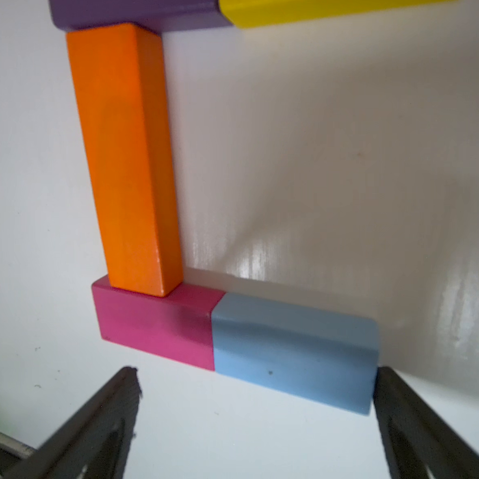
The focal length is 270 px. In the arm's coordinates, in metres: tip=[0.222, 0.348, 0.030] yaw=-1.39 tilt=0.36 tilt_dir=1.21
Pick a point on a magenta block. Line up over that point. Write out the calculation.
Magenta block: at (154, 321)
Going straight down, the gripper lands at: (260, 369)
Gap right in the picture ≈ -0.047 m
Gap up in the picture ≈ 0.009 m
Picture right, in the arm's axes = (cos(yaw), sin(yaw)) = (cos(-1.39), sin(-1.39)) = (0.180, -0.984)
Picture up, in the arm's axes = (-sin(yaw), cos(yaw)) = (0.984, 0.180)
Move = gap right × picture right + gap up × picture up = -0.047 × (0.180, -0.984) + 0.009 × (0.984, 0.180) = (0.000, 0.048) m
New position = tip + move = (0.222, 0.348) + (0.000, 0.048) = (0.222, 0.396) m
Length of the move = √(0.000² + 0.048²) = 0.048 m
Lined up already (within 0.02 m)? 0.048 ≥ 0.02, so no
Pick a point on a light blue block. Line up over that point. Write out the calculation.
Light blue block: at (293, 350)
Going straight down, the gripper lands at: (260, 369)
Gap right in the picture ≈ 0.012 m
Gap up in the picture ≈ 0.010 m
Picture right, in the arm's axes = (cos(yaw), sin(yaw)) = (cos(-1.39), sin(-1.39)) = (0.180, -0.984)
Picture up, in the arm's axes = (-sin(yaw), cos(yaw)) = (0.984, 0.180)
Move = gap right × picture right + gap up × picture up = 0.012 × (0.180, -0.984) + 0.010 × (0.984, 0.180) = (0.012, -0.010) m
New position = tip + move = (0.222, 0.348) + (0.012, -0.010) = (0.234, 0.338) m
Length of the move = √(0.012² + (-0.010)²) = 0.016 m
Lined up already (within 0.02 m)? 0.016 < 0.02, so yes
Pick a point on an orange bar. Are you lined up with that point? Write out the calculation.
Orange bar: at (124, 160)
Going straight down, the gripper lands at: (260, 369)
Gap right in the picture ≈ -0.051 m
Gap up in the picture ≈ 0.070 m
Picture right, in the arm's axes = (cos(yaw), sin(yaw)) = (cos(-1.39), sin(-1.39)) = (0.180, -0.984)
Picture up, in the arm's axes = (-sin(yaw), cos(yaw)) = (0.984, 0.180)
Move = gap right × picture right + gap up × picture up = -0.051 × (0.180, -0.984) + 0.070 × (0.984, 0.180) = (0.060, 0.063) m
New position = tip + move = (0.222, 0.348) + (0.060, 0.063) = (0.282, 0.411) m
Length of the move = √(0.060² + 0.063²) = 0.087 m
Lined up (within 0.02 m)? 0.087 ≥ 0.02, so no
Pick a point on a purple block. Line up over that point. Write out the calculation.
Purple block: at (133, 7)
Going straight down, the gripper lands at: (260, 369)
Gap right in the picture ≈ -0.041 m
Gap up in the picture ≈ 0.112 m
Picture right, in the arm's axes = (cos(yaw), sin(yaw)) = (cos(-1.39), sin(-1.39)) = (0.180, -0.984)
Picture up, in the arm's axes = (-sin(yaw), cos(yaw)) = (0.984, 0.180)
Move = gap right × picture right + gap up × picture up = -0.041 × (0.180, -0.984) + 0.112 × (0.984, 0.180) = (0.103, 0.061) m
New position = tip + move = (0.222, 0.348) + (0.103, 0.061) = (0.325, 0.409) m
Length of the move = √(0.103² + 0.061²) = 0.120 m
Lined up already (within 0.02 m)? 0.120 ≥ 0.02, so no
